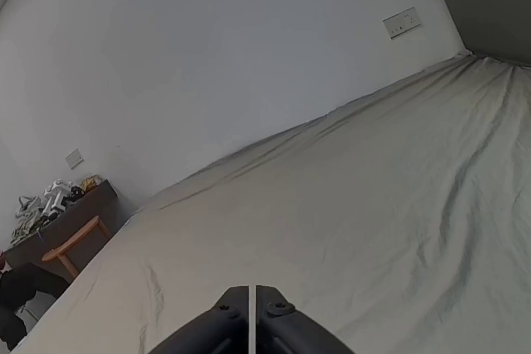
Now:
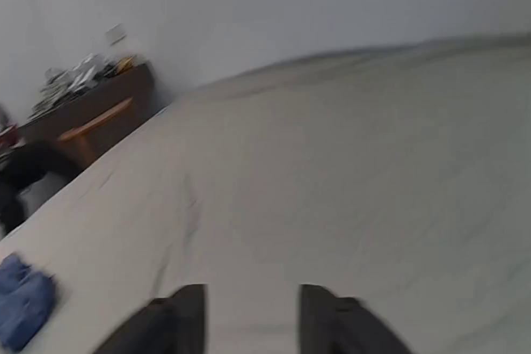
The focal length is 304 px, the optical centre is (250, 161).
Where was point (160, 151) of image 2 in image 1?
[130, 257]
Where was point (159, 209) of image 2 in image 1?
[135, 301]
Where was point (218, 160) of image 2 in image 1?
[174, 256]
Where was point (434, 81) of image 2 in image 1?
[334, 147]
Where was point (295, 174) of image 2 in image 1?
[227, 254]
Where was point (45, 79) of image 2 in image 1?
[19, 205]
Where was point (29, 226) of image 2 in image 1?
[33, 337]
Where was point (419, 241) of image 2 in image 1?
[308, 279]
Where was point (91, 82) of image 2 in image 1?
[60, 205]
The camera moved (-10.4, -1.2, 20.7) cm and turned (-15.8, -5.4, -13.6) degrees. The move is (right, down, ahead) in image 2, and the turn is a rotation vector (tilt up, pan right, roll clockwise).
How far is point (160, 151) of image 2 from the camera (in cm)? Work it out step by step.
Same point in image 1: (130, 257)
Lens distortion: too large to triangulate
Estimated depth ≈ 97.0 cm
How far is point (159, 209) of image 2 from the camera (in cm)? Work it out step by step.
Same point in image 1: (135, 301)
Lens distortion: too large to triangulate
Estimated depth ≈ 65.0 cm
